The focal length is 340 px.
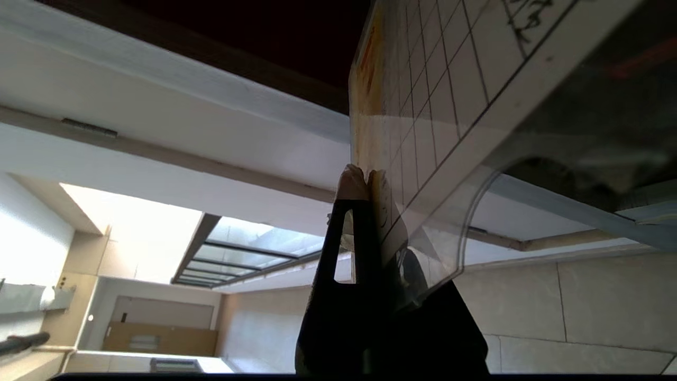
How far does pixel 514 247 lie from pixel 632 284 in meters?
0.370

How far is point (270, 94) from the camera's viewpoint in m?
0.219

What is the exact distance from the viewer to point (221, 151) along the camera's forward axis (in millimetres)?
827

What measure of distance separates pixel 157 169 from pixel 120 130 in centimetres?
13.8

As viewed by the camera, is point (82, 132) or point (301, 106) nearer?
point (301, 106)

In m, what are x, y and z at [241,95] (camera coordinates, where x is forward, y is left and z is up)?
(0.225, 0.066, 0.064)

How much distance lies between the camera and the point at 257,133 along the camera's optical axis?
0.721 meters

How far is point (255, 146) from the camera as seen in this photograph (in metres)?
0.775

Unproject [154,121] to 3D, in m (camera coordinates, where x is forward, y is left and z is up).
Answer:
(0.712, 0.392, 0.148)

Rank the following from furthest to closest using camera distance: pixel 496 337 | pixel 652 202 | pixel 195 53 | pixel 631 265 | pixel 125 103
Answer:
pixel 496 337
pixel 631 265
pixel 125 103
pixel 652 202
pixel 195 53

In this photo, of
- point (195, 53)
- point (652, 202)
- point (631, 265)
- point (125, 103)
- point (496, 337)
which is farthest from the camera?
point (496, 337)

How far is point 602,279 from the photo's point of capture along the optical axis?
1.222m

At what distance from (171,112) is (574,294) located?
1.489 metres

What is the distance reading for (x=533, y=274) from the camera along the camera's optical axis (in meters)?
1.464

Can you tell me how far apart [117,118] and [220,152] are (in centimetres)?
22.1

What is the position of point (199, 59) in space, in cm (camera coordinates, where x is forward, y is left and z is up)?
(19.8, 8.3, 7.8)

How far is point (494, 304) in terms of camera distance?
162.0 centimetres

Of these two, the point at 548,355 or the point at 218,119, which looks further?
the point at 548,355

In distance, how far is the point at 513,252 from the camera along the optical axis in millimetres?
1326

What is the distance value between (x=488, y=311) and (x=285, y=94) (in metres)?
1.736

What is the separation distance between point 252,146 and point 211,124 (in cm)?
10.8

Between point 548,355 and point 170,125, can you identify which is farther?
point 548,355

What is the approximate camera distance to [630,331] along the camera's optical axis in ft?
3.676
